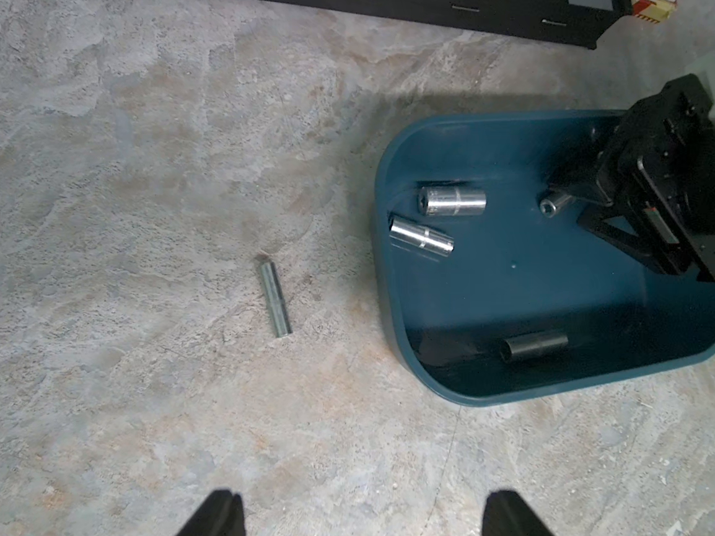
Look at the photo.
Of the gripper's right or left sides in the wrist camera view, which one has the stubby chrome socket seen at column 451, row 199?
right
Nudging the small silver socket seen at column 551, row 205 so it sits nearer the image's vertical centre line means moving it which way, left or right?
left
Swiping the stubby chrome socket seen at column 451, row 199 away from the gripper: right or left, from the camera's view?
right
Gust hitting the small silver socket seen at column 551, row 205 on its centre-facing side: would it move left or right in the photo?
right
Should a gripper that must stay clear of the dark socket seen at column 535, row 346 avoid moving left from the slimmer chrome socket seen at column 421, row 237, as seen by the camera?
no
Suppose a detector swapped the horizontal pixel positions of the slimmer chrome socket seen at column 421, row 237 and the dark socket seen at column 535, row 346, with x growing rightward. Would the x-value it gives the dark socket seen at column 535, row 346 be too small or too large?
too small
